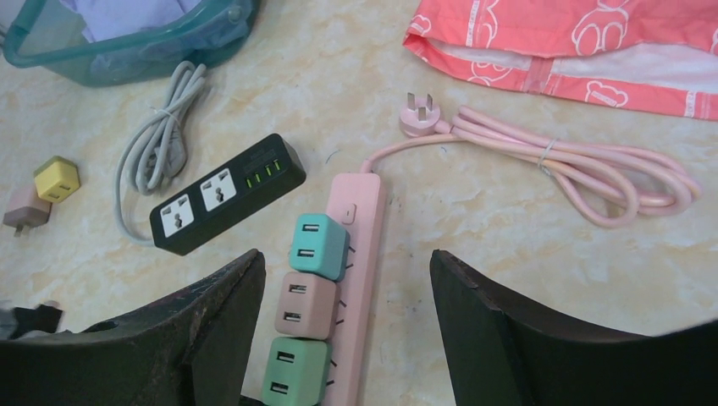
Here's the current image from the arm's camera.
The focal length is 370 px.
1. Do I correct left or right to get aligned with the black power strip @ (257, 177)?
To reach the black power strip @ (257, 177), the hand has to go left.
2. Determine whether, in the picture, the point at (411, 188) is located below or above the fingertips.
In the picture, the point at (411, 188) is above the fingertips.
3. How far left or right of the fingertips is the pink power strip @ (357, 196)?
The left/right gap between the gripper fingers and the pink power strip @ (357, 196) measures 0.003 meters right.
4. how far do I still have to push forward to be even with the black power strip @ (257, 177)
Moving straight along its axis, the tool tip reaches the level of the black power strip @ (257, 177) after 0.163 meters.
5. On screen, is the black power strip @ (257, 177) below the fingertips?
No.
